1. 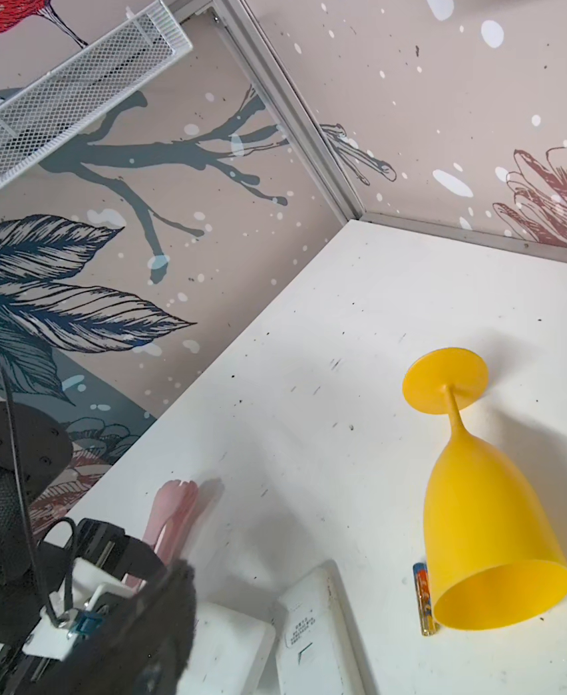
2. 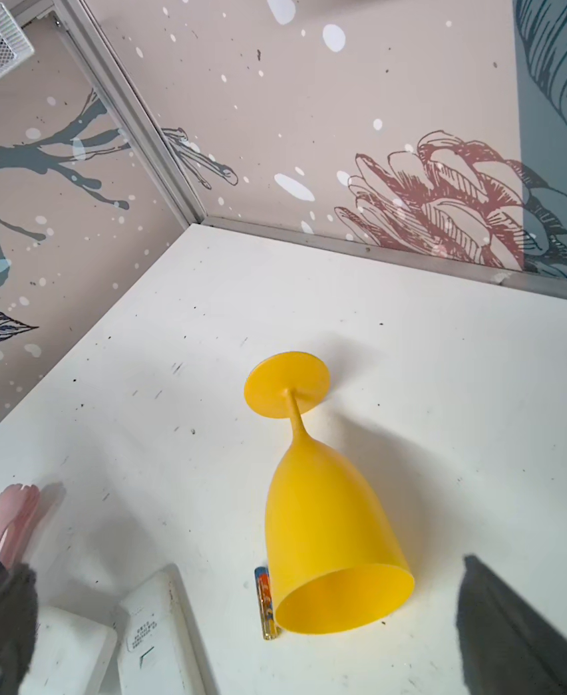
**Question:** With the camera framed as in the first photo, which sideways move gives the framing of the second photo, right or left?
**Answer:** right

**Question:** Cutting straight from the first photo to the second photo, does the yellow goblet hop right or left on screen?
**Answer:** left

